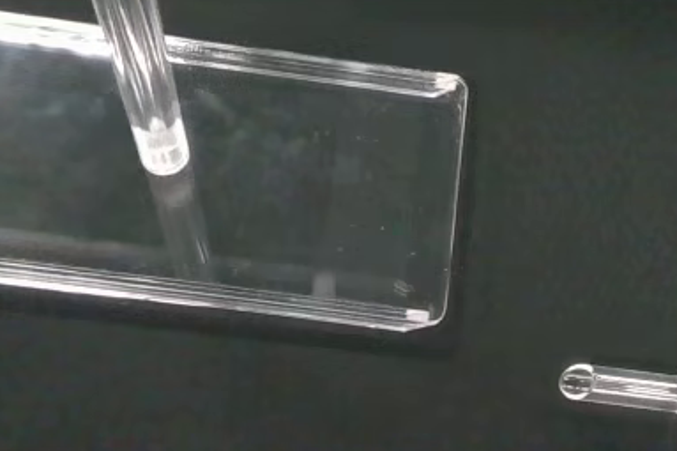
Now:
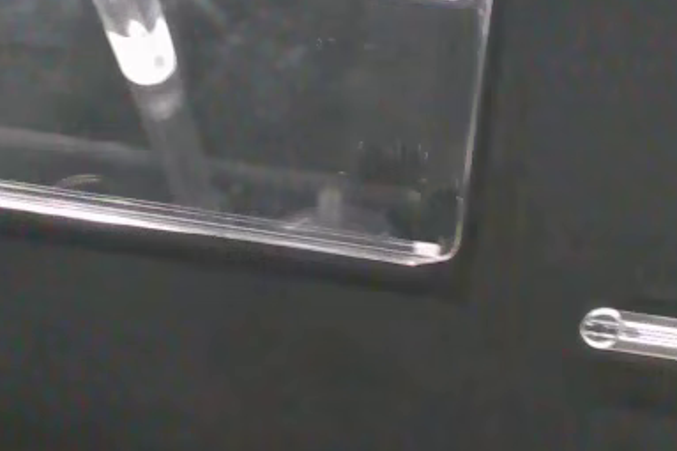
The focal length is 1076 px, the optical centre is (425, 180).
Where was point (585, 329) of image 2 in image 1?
[563, 383]
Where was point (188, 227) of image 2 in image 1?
[200, 300]
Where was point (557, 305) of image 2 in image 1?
[537, 362]
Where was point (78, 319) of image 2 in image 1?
[102, 386]
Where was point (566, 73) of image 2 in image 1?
[536, 157]
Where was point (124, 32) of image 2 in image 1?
[147, 128]
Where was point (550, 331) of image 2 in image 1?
[531, 386]
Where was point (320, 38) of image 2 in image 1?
[317, 131]
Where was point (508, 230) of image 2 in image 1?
[489, 297]
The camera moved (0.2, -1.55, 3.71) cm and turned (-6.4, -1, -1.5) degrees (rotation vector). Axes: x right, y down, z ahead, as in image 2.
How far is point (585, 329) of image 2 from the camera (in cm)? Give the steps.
In image 1: (563, 383)
Lens distortion: small
Without the rotation = (563, 383) rotated by (6.4, 1, 1.5) degrees = (576, 265)
Shift in y = 265 − 329 = -64 px
Pixels from centre = 265 − 180 = 85 px
Depth = (focal length × move down − pixels from centre × move ahead) ÷ shift = (1076 × (-1.55) − 85 × 3.71) ÷ (-64) = (-1667.8 − 315.35) ÷ (-64) = -1983.15 ÷ (-64) = 31.0 cm
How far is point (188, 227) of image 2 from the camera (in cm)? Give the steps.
In image 1: (200, 300)
Lens distortion: small
Without the rotation = (200, 300) rotated by (6.4, 1, 1.5) degrees = (219, 174)
Shift in y = 174 − 227 = -53 px
Pixels from centre = 174 − 180 = -6 px
Depth = (focal length × move down − pixels from centre × move ahead) ÷ shift = (1076 × (-1.55) − (-6) × 3.71) ÷ (-53) = (-1667.8 − (-22.26)) ÷ (-53) = -1645.54 ÷ (-53) = 31.0 cm
